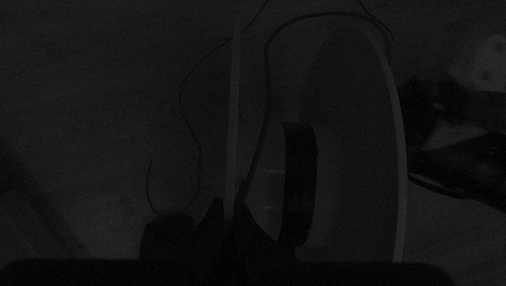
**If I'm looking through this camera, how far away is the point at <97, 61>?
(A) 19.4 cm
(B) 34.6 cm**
(B)

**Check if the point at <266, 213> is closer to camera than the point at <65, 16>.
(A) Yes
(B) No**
(A)

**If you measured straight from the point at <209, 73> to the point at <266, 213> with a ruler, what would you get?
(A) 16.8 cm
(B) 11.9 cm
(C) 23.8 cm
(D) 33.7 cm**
(C)

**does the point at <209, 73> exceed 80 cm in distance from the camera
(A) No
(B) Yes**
(A)

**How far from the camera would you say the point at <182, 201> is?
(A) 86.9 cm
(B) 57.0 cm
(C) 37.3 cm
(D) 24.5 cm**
(C)

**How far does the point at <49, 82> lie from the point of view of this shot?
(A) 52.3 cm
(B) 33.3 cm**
(B)

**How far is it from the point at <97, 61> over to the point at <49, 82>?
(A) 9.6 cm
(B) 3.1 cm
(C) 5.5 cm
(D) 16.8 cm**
(C)

